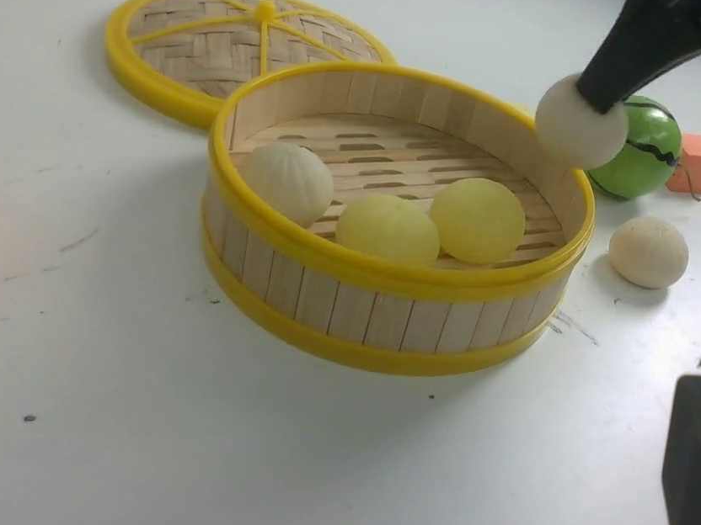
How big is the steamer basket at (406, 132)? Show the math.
Actual span ≈ 19.2 cm
Edge pixels: (209, 175), (573, 265)
Span in the image = √((573 - 209)² + (265 - 175)²) = 375 px
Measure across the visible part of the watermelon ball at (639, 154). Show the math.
Actual span ≈ 7.2 cm
Edge pixels: (617, 196), (665, 108)
Span in the image = √((665 - 617)² + (196 - 108)²) = 100 px
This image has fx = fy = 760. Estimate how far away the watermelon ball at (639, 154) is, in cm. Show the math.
Depth = focal length × actual span / span in the image = 760 × 7.2 / 100 = 54.7 cm
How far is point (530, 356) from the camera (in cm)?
42.3
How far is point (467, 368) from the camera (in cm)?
39.8
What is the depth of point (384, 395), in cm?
37.4
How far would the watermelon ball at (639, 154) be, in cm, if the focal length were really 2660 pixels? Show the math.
Depth = focal length × actual span / span in the image = 2660 × 7.2 / 100 = 191.5 cm
